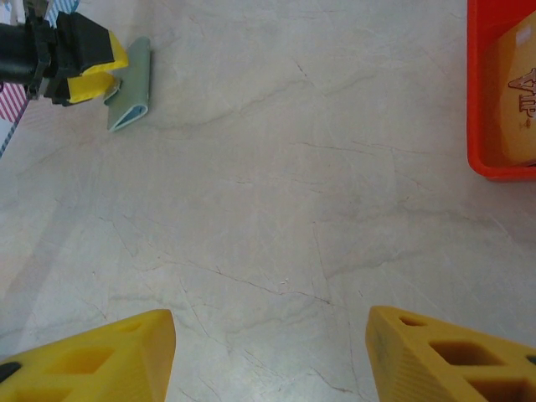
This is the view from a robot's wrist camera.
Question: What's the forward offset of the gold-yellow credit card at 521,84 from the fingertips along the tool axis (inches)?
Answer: 4.9

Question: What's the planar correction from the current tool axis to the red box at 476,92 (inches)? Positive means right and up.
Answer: 4.6, 1.9

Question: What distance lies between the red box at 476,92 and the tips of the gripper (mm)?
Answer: 175

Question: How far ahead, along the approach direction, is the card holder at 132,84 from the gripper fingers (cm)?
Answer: 34.9

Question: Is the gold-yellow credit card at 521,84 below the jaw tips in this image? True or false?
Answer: false

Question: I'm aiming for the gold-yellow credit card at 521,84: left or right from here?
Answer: right

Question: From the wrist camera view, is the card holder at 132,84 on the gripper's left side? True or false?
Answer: true

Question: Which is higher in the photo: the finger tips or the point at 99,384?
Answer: the finger tips

